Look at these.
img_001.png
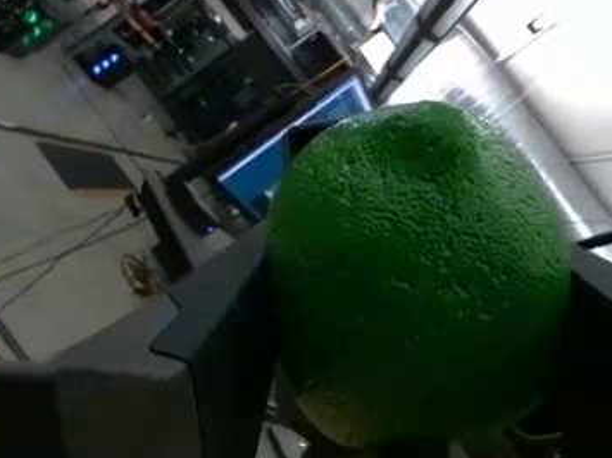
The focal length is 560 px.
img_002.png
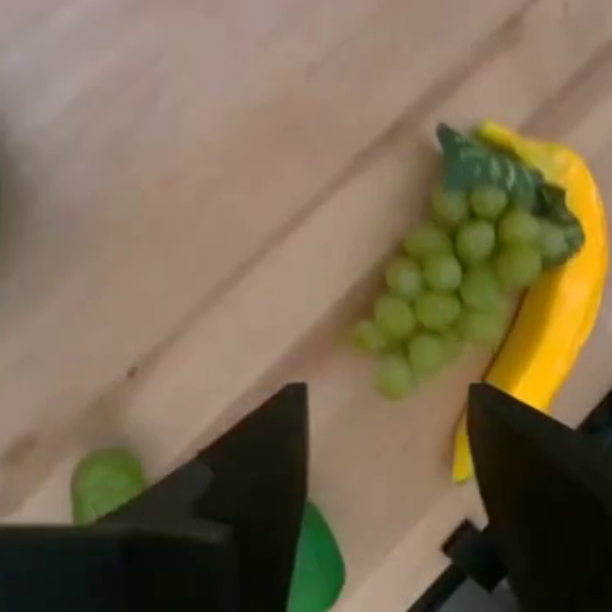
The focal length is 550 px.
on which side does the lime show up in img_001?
Right.

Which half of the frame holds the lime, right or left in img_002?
Left.

